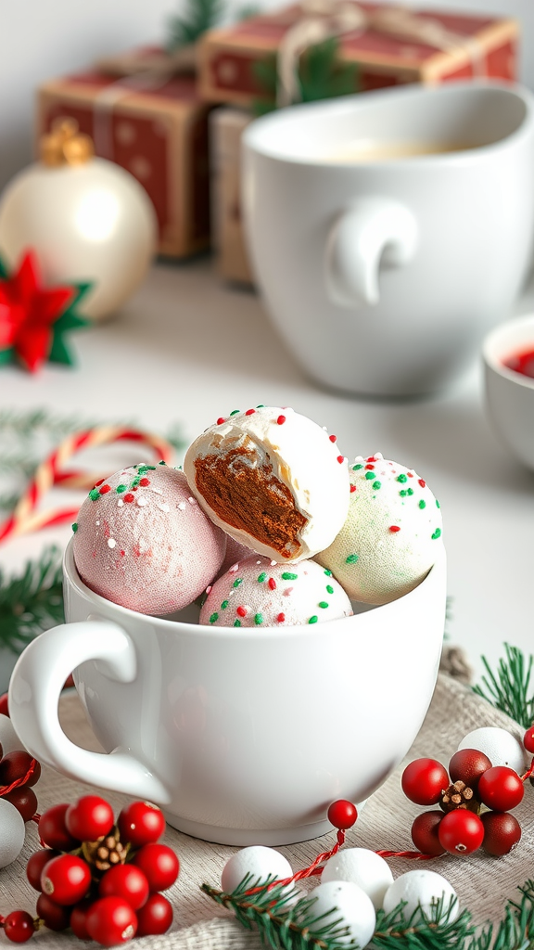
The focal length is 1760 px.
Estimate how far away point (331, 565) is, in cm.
52.8
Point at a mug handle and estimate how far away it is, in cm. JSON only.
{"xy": [44, 700], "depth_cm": 48.9}
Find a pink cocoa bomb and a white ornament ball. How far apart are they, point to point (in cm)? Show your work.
Pink cocoa bomb: pixel (147, 541), depth: about 50.8 cm
White ornament ball: pixel (421, 893), depth: about 48.7 cm
Gap across the image: about 12.4 cm
Depth gap = 50.8 - 48.7 = 2.1 cm
Distance = sqrt(gap across the image^2 + depth gap^2) = sqrt(12.4^2 + 2.1^2) = 12.6 cm
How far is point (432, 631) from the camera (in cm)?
52.1
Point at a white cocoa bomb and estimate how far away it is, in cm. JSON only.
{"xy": [271, 481], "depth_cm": 50.5}
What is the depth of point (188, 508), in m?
0.52
